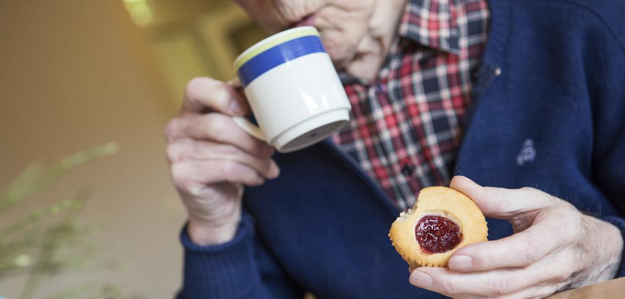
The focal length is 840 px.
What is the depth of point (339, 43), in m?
0.849
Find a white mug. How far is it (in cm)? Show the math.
Location: (291, 90)
Endpoints: (274, 35), (309, 144)
Size in the image = √((309 - 274)² + (144 - 35)²) = 114 px
Real size ≈ 9.6 cm
Depth = focal length · real size / size in the image = 840 · 9.6 / 114 = 70.7 cm
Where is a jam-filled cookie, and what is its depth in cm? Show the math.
Location: (437, 226)
Endpoints: (395, 246), (478, 208)
Size in the image = √((478 - 395)² + (246 - 208)²) = 91 px
Real size ≈ 6.3 cm
Depth = focal length · real size / size in the image = 840 · 6.3 / 91 = 58.2 cm
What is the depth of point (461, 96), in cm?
87.2
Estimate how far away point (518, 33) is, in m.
0.833
